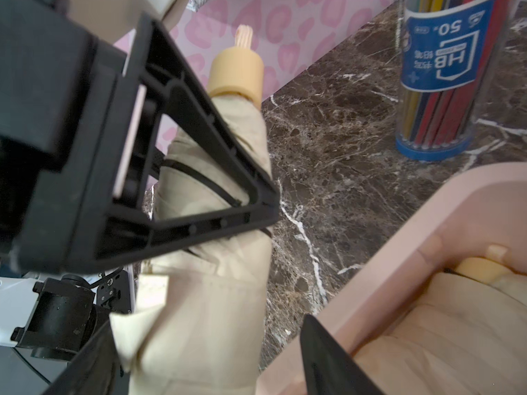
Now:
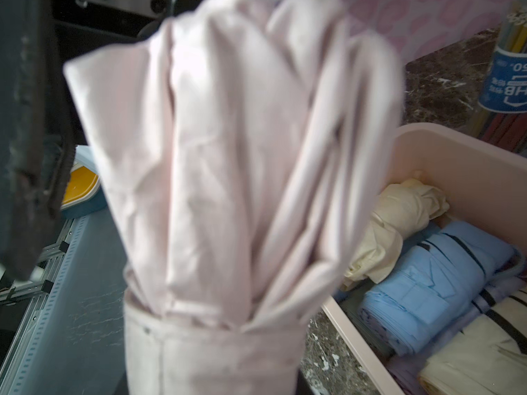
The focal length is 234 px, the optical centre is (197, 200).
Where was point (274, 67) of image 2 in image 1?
out of view
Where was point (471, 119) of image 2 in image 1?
[398, 108]
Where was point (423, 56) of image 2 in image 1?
[320, 58]
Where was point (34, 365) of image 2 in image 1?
out of view
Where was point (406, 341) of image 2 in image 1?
out of view
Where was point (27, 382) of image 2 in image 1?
out of view
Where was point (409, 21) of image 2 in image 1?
[297, 27]
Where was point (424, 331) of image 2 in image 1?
out of view
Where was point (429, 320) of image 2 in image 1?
out of view
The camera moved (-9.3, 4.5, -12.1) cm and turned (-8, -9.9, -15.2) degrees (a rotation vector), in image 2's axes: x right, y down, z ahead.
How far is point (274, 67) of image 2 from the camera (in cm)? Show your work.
Same point in image 1: out of view, so can't triangulate
Depth by eye: about 4.8 cm
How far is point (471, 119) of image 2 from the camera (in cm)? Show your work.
Same point in image 1: (398, 108)
Lens distortion: small, but non-square pixels can throw off triangulation
Depth by eye: about 39.1 cm
